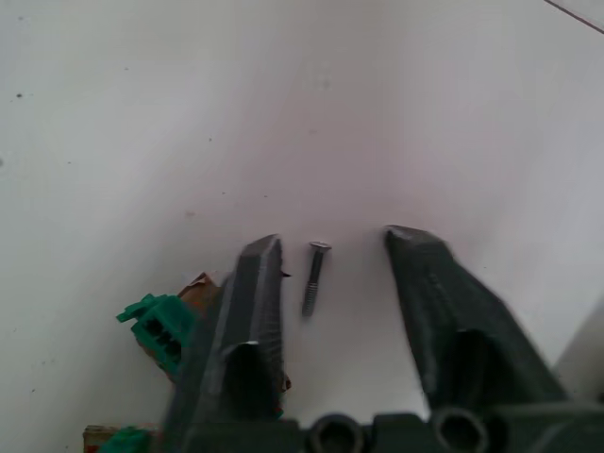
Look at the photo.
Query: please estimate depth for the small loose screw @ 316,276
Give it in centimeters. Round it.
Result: approximately 10 cm
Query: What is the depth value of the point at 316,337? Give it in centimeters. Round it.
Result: approximately 10 cm
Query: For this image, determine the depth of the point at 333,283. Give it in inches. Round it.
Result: approximately 4 in
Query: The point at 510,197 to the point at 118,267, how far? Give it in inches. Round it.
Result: approximately 4 in
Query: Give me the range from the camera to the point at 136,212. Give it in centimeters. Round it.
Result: approximately 10 cm
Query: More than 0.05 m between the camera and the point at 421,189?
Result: yes
